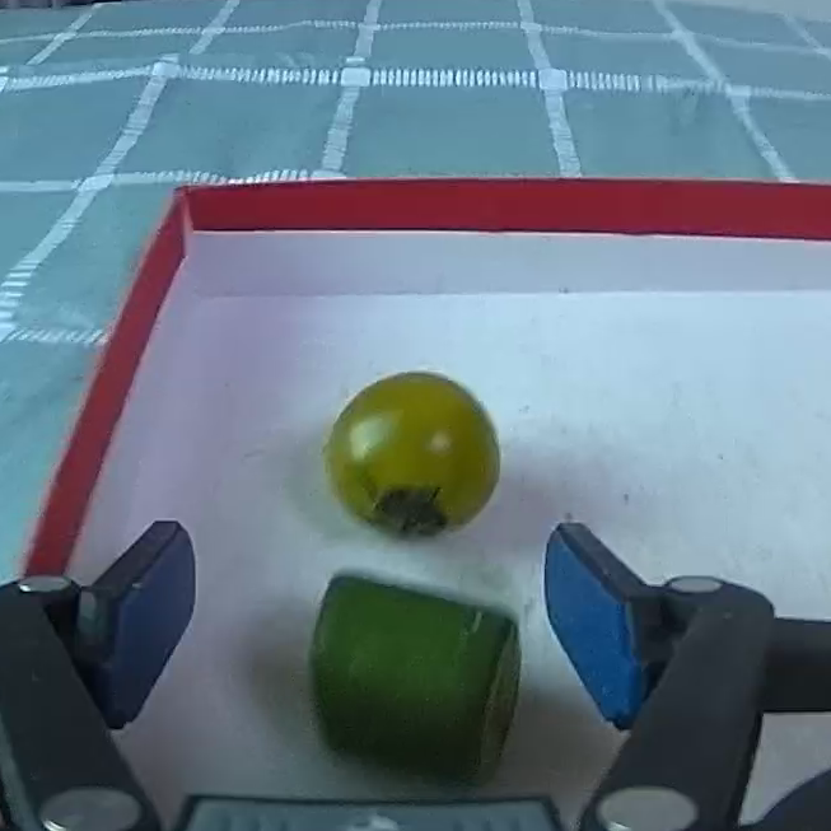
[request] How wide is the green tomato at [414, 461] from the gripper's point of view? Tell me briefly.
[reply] About 0.034m.
